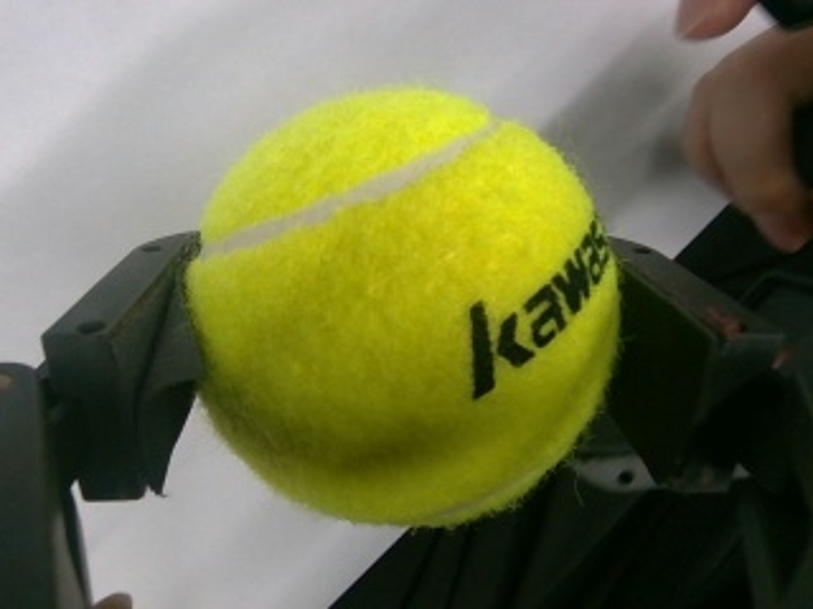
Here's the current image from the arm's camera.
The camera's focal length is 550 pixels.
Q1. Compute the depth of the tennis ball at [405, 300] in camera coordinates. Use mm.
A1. Roughly 73 millimeters from the viewpoint.

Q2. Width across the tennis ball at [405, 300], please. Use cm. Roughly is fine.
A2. 7 centimeters wide.

